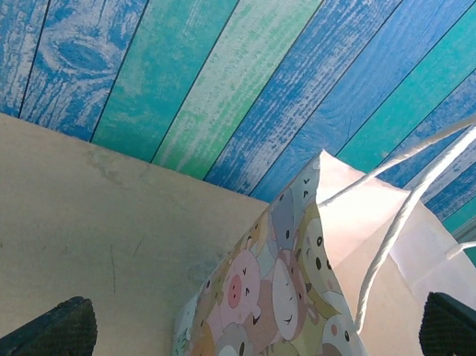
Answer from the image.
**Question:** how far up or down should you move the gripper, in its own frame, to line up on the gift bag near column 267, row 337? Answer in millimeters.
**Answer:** 109 mm down

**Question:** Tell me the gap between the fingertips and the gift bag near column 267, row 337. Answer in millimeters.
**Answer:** 139 mm

